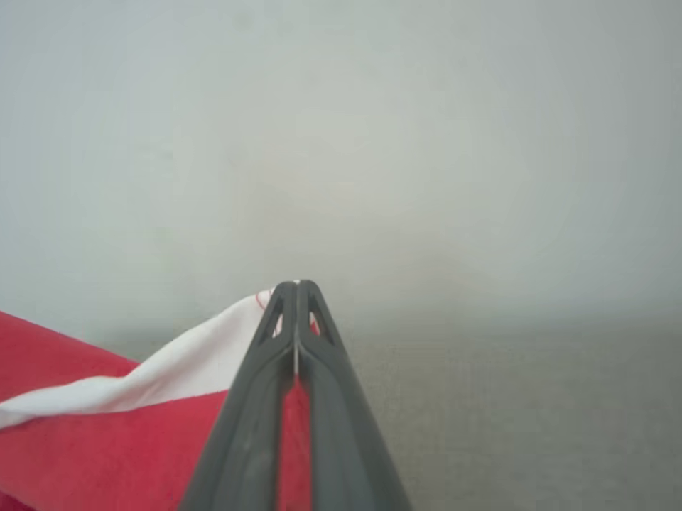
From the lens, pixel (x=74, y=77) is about 419 millimetres away.
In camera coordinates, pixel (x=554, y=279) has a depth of 474 millimetres.
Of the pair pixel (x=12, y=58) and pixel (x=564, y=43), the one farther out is pixel (x=12, y=58).
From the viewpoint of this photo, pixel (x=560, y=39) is 340 millimetres away.
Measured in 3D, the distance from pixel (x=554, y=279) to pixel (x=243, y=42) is 474 millimetres.
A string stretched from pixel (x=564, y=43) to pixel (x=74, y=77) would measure 549 millimetres.
